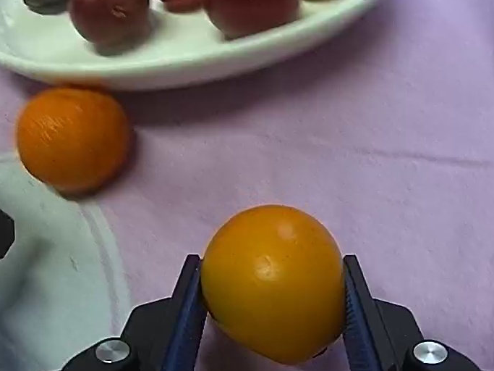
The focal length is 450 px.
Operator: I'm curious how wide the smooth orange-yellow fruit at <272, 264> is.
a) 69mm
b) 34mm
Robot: b
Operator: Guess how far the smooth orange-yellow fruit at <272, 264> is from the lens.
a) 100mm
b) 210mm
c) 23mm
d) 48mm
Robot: a
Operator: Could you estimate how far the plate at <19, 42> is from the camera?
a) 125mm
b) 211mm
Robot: b
